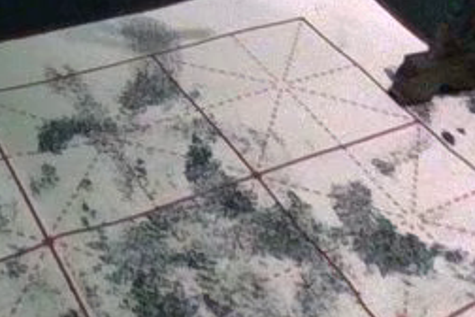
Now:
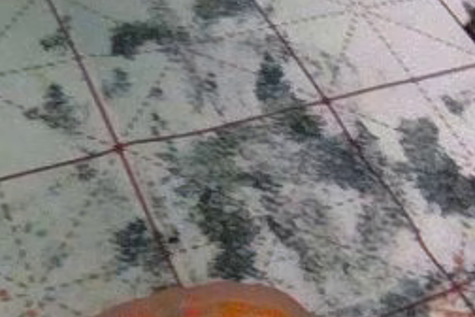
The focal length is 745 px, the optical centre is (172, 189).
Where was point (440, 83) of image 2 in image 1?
[368, 148]
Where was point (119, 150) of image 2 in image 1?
[49, 243]
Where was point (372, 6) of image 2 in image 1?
[295, 81]
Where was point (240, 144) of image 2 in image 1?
[172, 226]
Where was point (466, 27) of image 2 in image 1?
[389, 92]
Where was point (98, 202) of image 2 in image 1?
[30, 298]
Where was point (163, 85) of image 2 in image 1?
[91, 176]
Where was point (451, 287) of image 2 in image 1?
out of view
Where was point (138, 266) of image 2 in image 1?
out of view
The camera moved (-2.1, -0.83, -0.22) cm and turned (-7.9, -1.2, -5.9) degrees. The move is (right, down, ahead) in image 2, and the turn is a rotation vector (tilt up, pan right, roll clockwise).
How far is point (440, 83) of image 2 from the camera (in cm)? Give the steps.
In image 1: (368, 148)
Lens distortion: small
Without the rotation = (368, 148) rotated by (7.9, 1.2, 5.9) degrees = (397, 65)
Parallax in x = 397 - 440 = -43 px
Pixels from centre = 397 - 172 = 225 px
Depth = (focal length * move right - pixels from centre * move ahead) / parallax = (745 * (-2.1) - 225 * (-0.22)) / (-43) = (-1564.5 - (-49.5)) / (-43) = -1515 / (-43) = 35.2 cm
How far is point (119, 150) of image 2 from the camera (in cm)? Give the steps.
In image 1: (49, 243)
Lens distortion: small
Without the rotation = (49, 243) rotated by (7.9, 1.2, 5.9) degrees = (65, 128)
Parallax in x = 65 - 119 = -54 px
Pixels from centre = 65 - 172 = -107 px
Depth = (focal length * move right - pixels from centre * move ahead) / parallax = (745 * (-2.1) - (-107) * (-0.22)) / (-54) = (-1564.5 - 23.54) / (-54) = -1588.04 / (-54) = 29.4 cm
